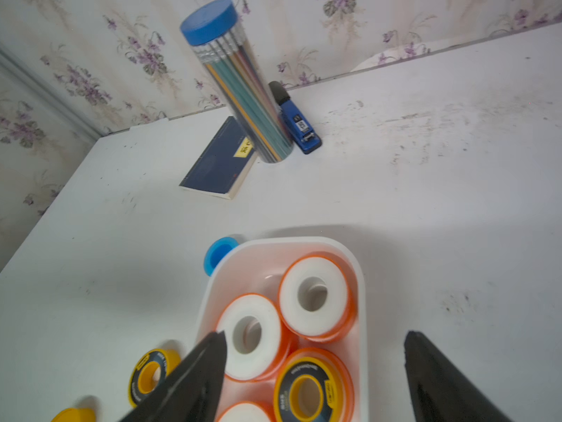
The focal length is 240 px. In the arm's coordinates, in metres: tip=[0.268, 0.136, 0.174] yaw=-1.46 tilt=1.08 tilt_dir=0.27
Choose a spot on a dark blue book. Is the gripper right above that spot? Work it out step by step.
Dark blue book: pixel (220, 170)
Where the gripper would land: (360, 367)
Error right in the picture: about -0.223 m
Error up in the picture: about 0.286 m
Picture right, in the arm's axes = (cos(yaw), sin(yaw)) = (cos(-1.46), sin(-1.46)) = (0.111, -0.994)
Picture up, in the arm's axes = (-sin(yaw), cos(yaw)) = (0.994, 0.111)
Move = error right * picture right + error up * picture up = -0.223 * (0.111, -0.994) + 0.286 * (0.994, 0.111) = (0.260, 0.253) m
Target = tip + move = (0.268, 0.136) + (0.260, 0.253) = (0.528, 0.389) m
Length of the move = sqrt(0.260^2 + 0.253^2) = 0.363 m
Lined up (within 0.02 m)? 0.363 >= 0.02, so no
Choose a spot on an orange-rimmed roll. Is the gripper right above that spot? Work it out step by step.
Orange-rimmed roll: pixel (313, 277)
Where the gripper would land: (360, 367)
Error right in the picture: about -0.033 m
Error up in the picture: about 0.068 m
Picture right, in the arm's axes = (cos(yaw), sin(yaw)) = (cos(-1.46), sin(-1.46)) = (0.111, -0.994)
Picture up, in the arm's axes = (-sin(yaw), cos(yaw)) = (0.994, 0.111)
Move = error right * picture right + error up * picture up = -0.033 * (0.111, -0.994) + 0.068 * (0.994, 0.111) = (0.064, 0.040) m
Target = tip + move = (0.268, 0.136) + (0.064, 0.040) = (0.332, 0.176) m
Length of the move = sqrt(0.064^2 + 0.040^2) = 0.075 m
Lined up (within 0.02 m)? 0.075 >= 0.02, so no
